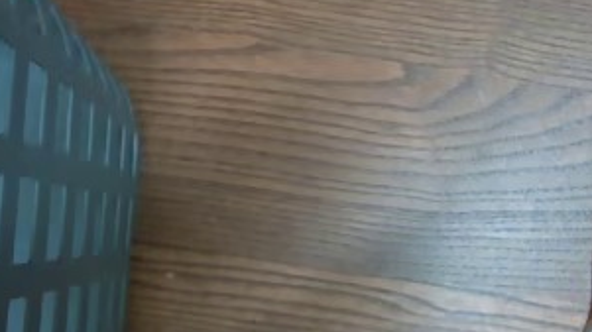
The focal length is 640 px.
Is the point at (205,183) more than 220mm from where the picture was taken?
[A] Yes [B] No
[A]
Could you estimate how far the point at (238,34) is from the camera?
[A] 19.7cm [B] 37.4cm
[B]
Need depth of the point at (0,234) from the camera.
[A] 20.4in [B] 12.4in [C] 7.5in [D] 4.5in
[C]
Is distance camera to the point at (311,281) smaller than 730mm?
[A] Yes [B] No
[A]
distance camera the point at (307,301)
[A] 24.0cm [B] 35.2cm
[B]
